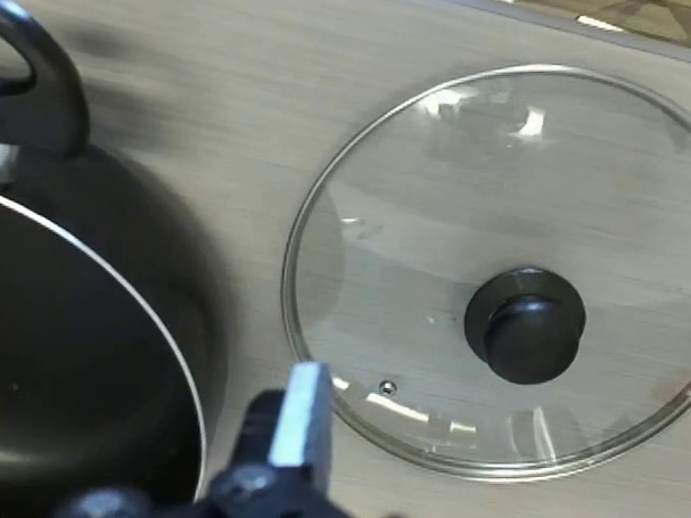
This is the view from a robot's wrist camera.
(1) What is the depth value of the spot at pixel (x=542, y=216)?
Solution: 424 mm
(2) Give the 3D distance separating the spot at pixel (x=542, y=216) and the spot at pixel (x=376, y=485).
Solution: 200 mm
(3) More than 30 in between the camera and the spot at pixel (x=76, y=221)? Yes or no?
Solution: no
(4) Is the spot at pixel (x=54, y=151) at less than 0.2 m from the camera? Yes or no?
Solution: no
